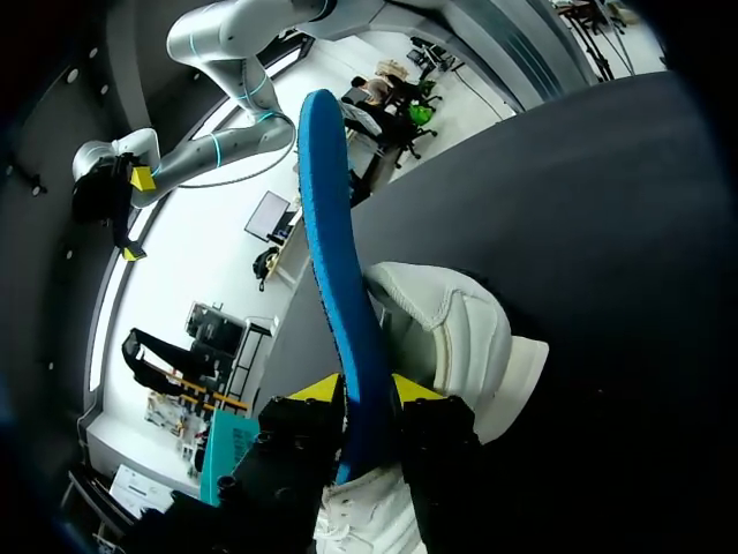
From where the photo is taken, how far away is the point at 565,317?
12.5 centimetres

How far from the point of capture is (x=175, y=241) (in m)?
2.308

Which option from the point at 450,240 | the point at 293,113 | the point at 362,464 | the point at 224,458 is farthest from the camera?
the point at 293,113

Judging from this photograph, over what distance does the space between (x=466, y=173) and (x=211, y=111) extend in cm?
357.1

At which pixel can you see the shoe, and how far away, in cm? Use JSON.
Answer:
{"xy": [461, 335], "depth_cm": 10.7}

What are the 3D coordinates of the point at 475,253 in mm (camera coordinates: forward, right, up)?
(228, 109, 30)

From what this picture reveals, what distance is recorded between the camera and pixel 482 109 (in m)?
1.747

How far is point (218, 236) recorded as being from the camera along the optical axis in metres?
2.584

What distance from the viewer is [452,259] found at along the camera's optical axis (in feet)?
0.829

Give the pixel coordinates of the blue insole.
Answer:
[336, 231]

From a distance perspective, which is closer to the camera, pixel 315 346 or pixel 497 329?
pixel 497 329

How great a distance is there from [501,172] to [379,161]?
397.4 cm

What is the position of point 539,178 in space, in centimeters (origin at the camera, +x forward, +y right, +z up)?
(18.4, 17.4, 10.6)

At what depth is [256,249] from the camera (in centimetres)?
280.7

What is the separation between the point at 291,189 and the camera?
3.036m

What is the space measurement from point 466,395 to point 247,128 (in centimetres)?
70.6

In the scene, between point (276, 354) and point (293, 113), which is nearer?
point (276, 354)

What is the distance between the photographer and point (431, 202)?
1.118 ft

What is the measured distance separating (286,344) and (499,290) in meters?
0.596
